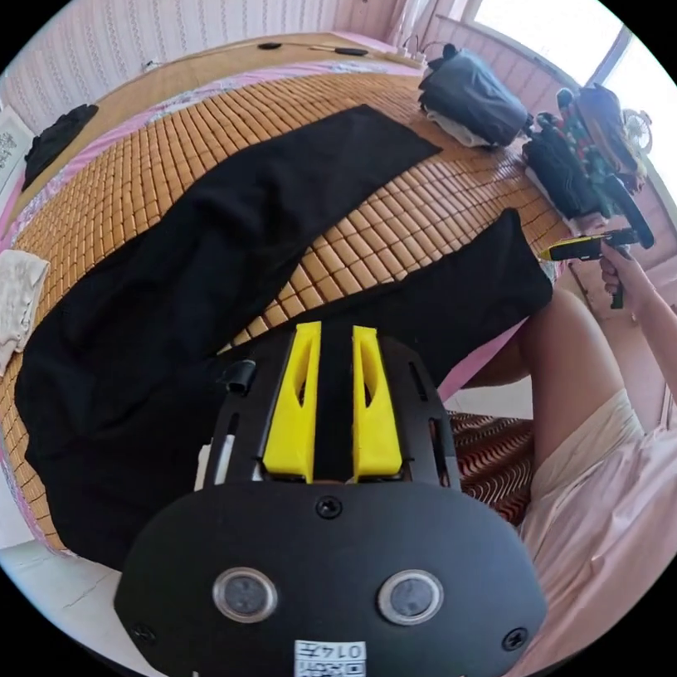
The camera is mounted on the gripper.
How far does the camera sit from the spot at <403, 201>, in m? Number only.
0.392

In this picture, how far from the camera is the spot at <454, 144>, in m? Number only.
0.478

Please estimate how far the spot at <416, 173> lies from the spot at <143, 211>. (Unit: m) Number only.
0.584

